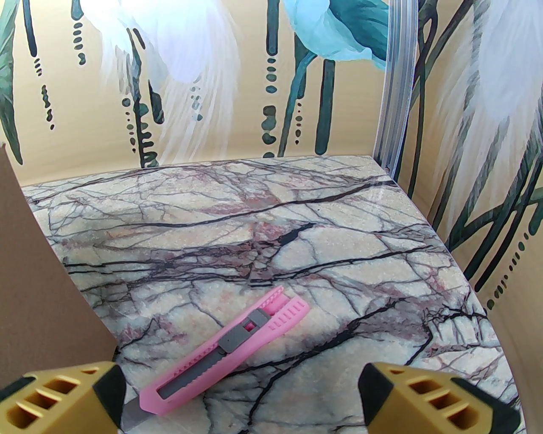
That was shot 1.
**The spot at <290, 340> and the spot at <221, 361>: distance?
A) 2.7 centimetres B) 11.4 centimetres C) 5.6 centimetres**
C

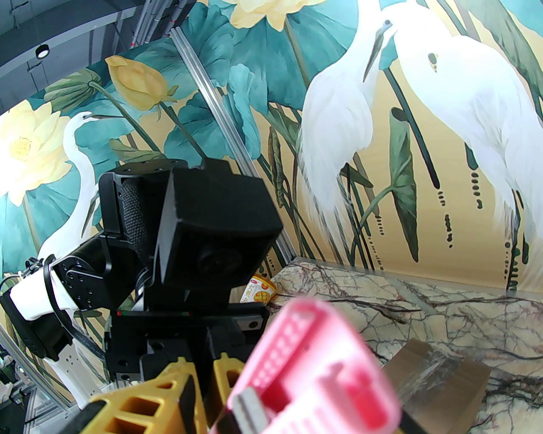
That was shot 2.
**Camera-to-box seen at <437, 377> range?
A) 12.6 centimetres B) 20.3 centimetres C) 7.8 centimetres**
B

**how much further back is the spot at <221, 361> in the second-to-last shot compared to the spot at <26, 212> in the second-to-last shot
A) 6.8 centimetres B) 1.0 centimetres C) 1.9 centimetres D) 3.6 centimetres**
A

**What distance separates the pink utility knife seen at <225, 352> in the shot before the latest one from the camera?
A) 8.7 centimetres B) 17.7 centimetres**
B

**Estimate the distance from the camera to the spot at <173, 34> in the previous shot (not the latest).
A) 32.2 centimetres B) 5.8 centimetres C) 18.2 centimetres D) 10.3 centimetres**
A

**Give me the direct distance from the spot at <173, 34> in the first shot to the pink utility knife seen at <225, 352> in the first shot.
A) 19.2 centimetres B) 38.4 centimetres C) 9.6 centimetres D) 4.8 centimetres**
B

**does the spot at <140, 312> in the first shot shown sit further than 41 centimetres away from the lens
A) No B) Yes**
A

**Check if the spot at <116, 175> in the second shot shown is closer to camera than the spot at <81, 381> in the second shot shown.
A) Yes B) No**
A

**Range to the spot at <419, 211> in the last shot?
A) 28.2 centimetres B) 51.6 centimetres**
B

